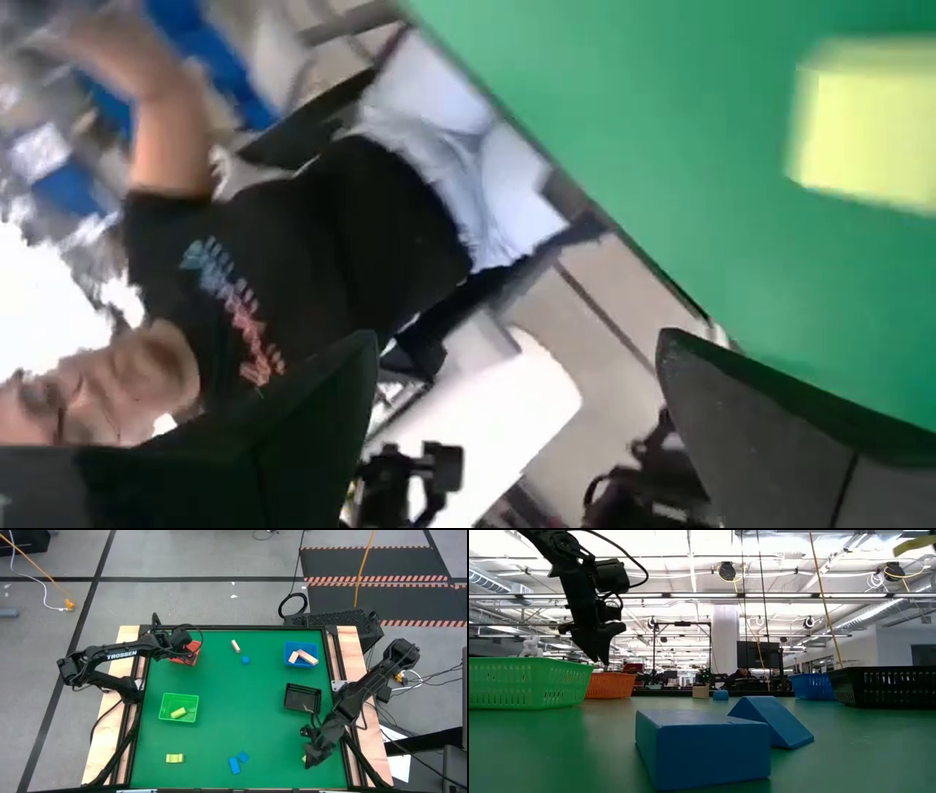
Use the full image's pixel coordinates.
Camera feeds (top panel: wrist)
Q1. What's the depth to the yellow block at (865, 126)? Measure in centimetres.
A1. 10.1 centimetres or so.

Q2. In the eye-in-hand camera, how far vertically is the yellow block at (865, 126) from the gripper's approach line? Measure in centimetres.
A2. Offset is 4.9 centimetres up.

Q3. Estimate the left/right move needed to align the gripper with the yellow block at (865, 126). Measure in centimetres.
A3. From here, 7.6 centimetres to the right.

